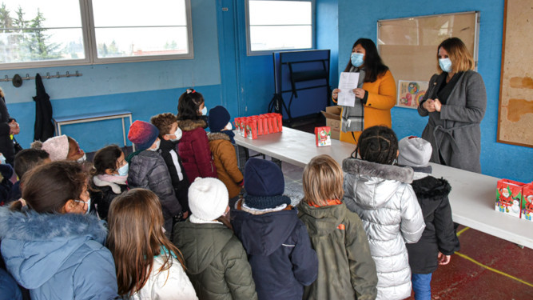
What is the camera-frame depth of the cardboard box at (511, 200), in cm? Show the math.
Opposite edges: (511, 180), (507, 214)
Physical span parallel to the image plane ≈ 15.6 cm
Apparent span = √((511 - 507)² + (214 - 180)²) = 34 px
Focal length ≈ 390 px
Distance from the camera = focal length · physical span / apparent span = 390 · 15.6 / 34 = 178.9 cm
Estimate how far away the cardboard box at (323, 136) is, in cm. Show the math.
Opposite edges: (323, 126), (323, 146)
Physical span parallel to the image plane ≈ 16.3 cm
Apparent span = 146 - 126 = 20 px
Distance from the camera = focal length · physical span / apparent span = 390 · 16.3 / 20 = 317.9 cm
